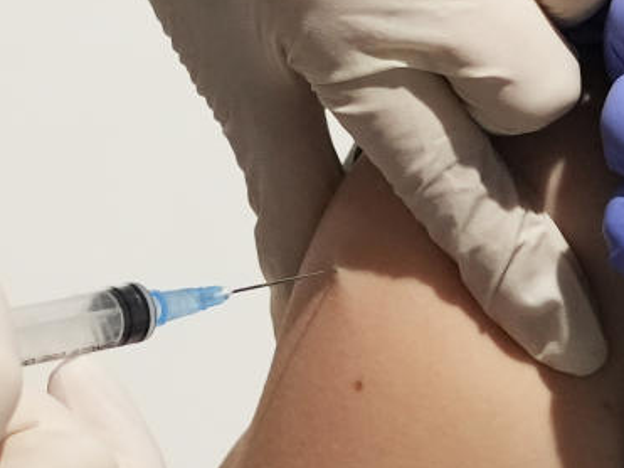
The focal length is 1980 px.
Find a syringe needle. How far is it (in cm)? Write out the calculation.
Location: (278, 281)
Edges: (226, 293), (332, 270)
Size in pixels = sqrt((332 - 226)^2 + (293 - 270)^2) = 108 px
Physical size ≈ 2.0 cm
Depth = focal length * physical size / size in pixels = 1980 * 2.0 / 108 = 36.7 cm
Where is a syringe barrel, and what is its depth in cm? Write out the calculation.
Location: (84, 324)
Edges: (15, 337), (157, 307)
Size in pixels = sqrt((157 - 15)^2 + (337 - 307)^2) = 145 px
Physical size ≈ 2.6 cm
Depth = focal length * physical size / size in pixels = 1980 * 2.6 / 145 = 35.5 cm
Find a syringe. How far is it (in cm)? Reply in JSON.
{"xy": [29, 330], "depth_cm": 35.4}
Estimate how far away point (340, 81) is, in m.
0.352
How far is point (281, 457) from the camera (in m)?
0.366
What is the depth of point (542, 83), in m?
0.345
